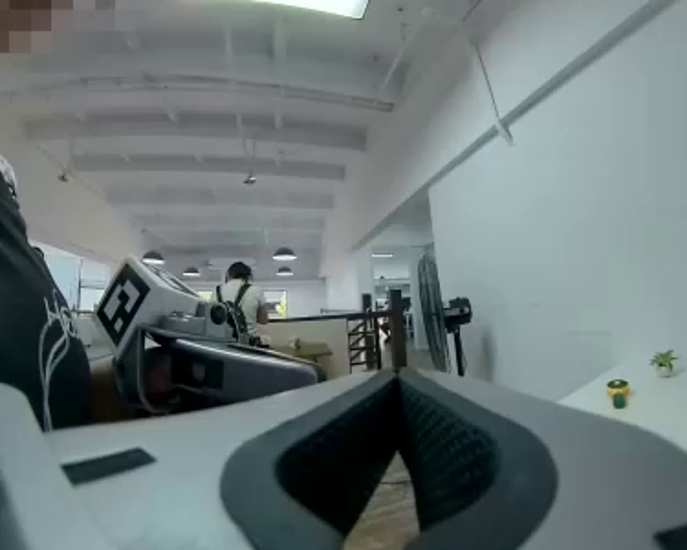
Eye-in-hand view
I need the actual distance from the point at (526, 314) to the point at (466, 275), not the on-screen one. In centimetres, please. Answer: 58
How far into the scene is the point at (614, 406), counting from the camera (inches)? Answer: 21
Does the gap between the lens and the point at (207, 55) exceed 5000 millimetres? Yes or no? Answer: no
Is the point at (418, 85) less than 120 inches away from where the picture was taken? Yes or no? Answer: yes
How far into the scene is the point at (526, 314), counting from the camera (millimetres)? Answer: 1302
